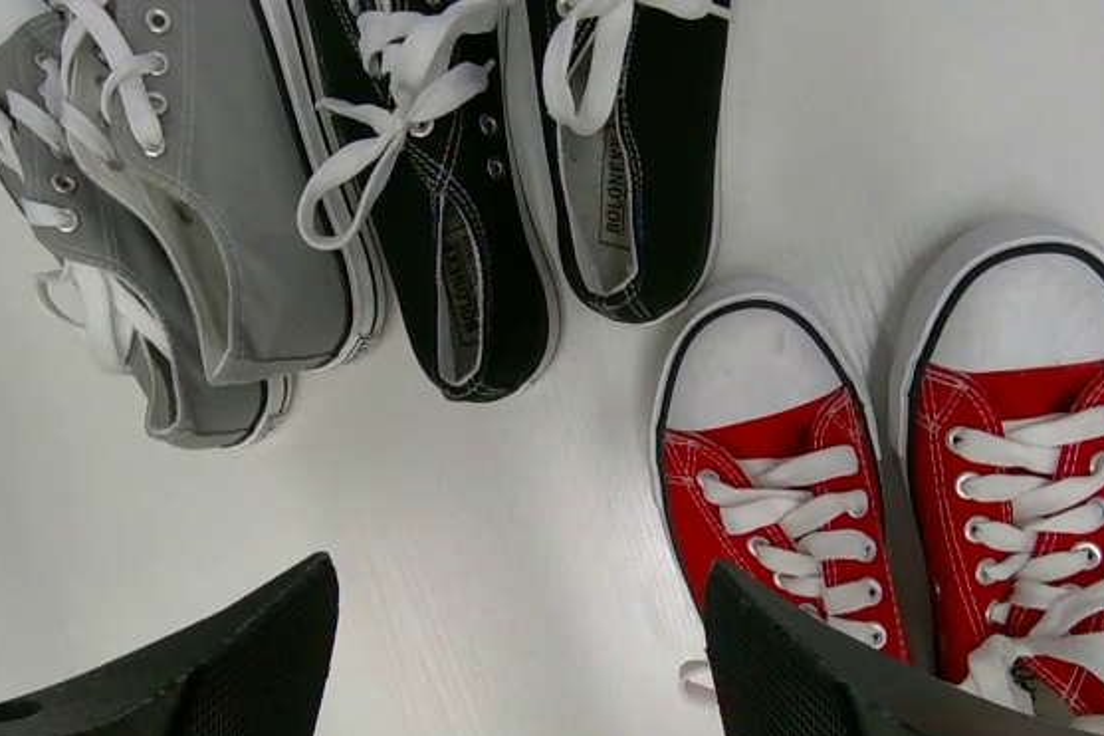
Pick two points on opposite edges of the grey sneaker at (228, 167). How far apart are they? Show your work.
Physical size ≈ 7.1 cm
Edge pixels: (133, 210), (299, 136)
Size in pixels = √((299 - 133)² + (210 - 136)²) = 182 px
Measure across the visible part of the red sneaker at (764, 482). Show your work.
Physical size ≈ 8.2 cm
Edge pixels: (661, 498), (876, 465)
Size in pixels = √((876 - 661)² + (498 - 465)²) = 218 px
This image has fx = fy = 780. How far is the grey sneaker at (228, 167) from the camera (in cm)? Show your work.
Distance = focal length × physical size / size in pixels = 780 × 7.1 / 182 = 30.4 cm
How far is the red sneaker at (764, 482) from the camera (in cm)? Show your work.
Distance = focal length × physical size / size in pixels = 780 × 8.2 / 218 = 29.3 cm
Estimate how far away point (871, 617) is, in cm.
27.3
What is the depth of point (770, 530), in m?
0.295
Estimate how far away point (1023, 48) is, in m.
0.284
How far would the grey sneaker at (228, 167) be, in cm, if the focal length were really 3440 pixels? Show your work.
Distance = focal length × physical size / size in pixels = 3440 × 7.1 / 182 = 134.2 cm
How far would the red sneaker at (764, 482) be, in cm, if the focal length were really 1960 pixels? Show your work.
Distance = focal length × physical size / size in pixels = 1960 × 8.2 / 218 = 73.7 cm
